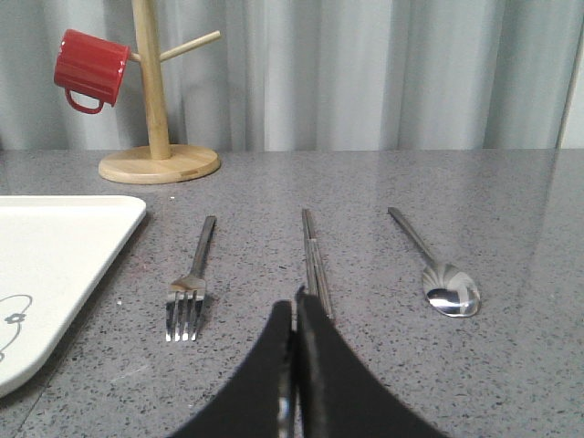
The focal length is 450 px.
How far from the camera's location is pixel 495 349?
0.861ft

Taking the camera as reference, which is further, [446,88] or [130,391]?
[446,88]

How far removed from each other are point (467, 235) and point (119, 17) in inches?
20.24

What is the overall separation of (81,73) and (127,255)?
0.248 m

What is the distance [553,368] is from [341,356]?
22.2 cm

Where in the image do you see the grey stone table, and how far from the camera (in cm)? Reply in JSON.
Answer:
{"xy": [474, 384], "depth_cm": 23.7}

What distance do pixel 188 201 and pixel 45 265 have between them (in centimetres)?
16.1

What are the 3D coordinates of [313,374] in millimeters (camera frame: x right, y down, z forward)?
(4, 29, 79)

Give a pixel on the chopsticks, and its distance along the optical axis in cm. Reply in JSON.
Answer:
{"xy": [313, 258], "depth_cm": 36.1}

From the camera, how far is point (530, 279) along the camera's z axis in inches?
13.21

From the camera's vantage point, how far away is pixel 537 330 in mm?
279

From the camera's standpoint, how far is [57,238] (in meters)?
0.390

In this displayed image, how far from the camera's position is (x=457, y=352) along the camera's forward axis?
26.0 centimetres

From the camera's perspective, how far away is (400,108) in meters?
0.662

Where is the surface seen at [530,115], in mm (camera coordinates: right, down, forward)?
(358, -138, 671)

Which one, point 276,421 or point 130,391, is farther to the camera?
point 130,391

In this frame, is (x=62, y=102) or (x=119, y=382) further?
(x=62, y=102)

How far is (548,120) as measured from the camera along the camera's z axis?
67.2 cm

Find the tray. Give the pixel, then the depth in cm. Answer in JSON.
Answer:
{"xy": [46, 265], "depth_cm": 34.8}

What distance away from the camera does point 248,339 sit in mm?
269
